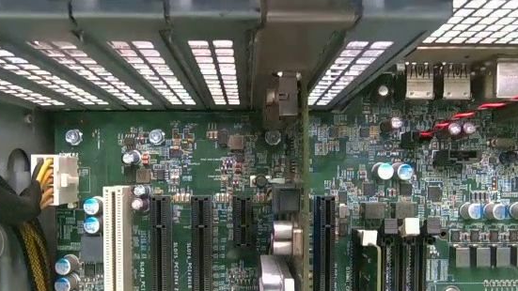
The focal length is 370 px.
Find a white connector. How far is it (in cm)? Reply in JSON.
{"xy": [65, 165], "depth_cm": 17.0}
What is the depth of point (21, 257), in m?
0.170
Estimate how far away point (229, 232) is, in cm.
18.7
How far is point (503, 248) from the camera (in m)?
0.182
